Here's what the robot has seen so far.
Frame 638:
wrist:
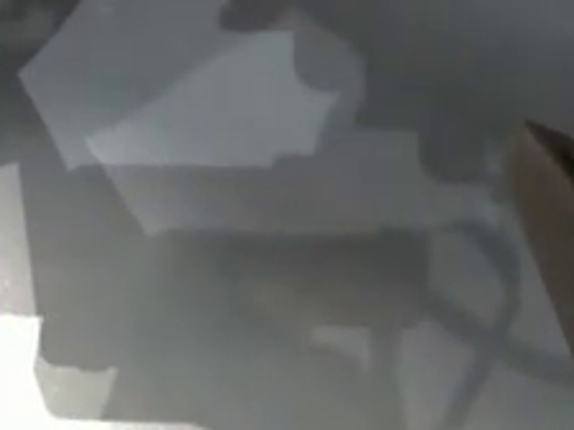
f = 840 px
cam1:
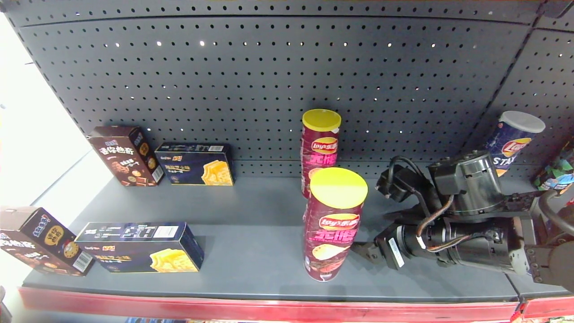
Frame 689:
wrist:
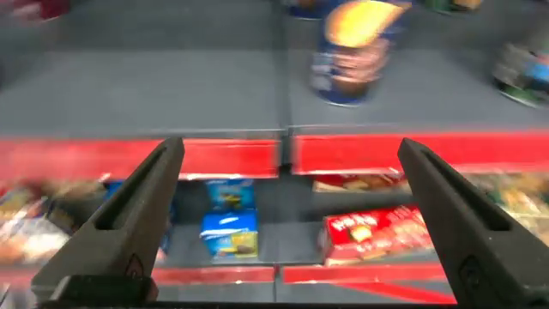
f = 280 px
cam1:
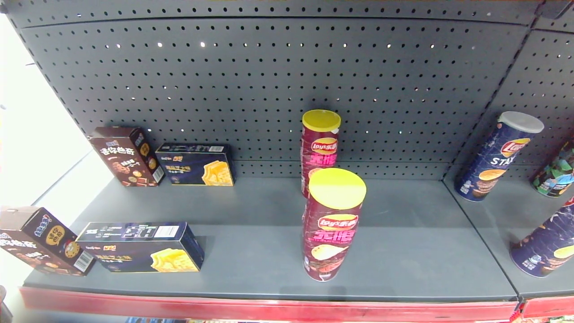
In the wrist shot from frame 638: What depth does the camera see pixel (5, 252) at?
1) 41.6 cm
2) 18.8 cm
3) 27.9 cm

2

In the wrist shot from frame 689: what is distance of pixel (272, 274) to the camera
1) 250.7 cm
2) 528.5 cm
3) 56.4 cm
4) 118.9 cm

3

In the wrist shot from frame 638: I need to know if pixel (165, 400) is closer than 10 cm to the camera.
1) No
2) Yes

1

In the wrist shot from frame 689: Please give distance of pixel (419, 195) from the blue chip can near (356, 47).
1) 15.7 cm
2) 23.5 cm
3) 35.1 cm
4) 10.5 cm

1

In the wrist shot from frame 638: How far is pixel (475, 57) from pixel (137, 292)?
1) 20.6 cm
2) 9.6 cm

2

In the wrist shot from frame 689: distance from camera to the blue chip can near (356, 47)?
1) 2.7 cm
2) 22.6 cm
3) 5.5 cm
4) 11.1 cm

2

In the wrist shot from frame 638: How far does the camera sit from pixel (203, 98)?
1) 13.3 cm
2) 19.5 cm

2

